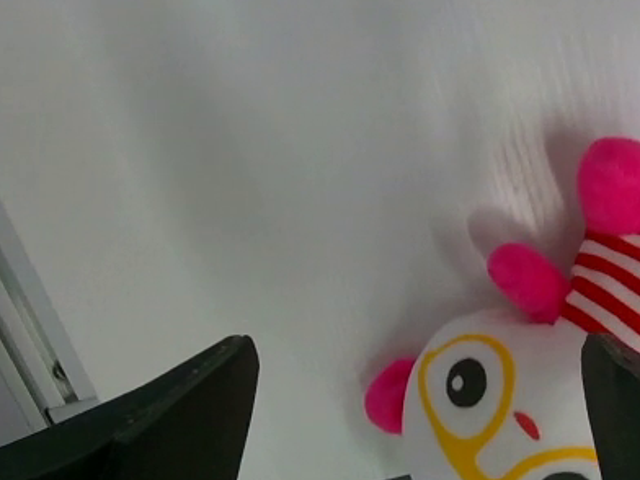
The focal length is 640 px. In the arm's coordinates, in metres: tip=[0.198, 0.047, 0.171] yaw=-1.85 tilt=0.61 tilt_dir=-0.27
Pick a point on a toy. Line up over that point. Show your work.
Toy: at (536, 387)
Going straight down, the gripper lands at: (422, 224)
Error right in the image ≈ 0.044 m
Error up in the image ≈ -0.050 m
Image right, in the arm's axes = (cos(yaw), sin(yaw)) = (cos(-1.85), sin(-1.85)) = (-0.276, -0.961)
Image up, in the arm's axes = (-sin(yaw), cos(yaw)) = (0.961, -0.276)
Move = error right × image right + error up × image up = 0.044 × (-0.276, -0.961) + (-0.050) × (0.961, -0.276) = (-0.060, -0.028) m
New position = tip + move = (0.198, 0.047) + (-0.060, -0.028) = (0.138, 0.019) m
Length of the move = √((-0.060)² + (-0.028)²) = 0.066 m
Already lined up (within 0.02 m)? 0.066 ≥ 0.02, so no
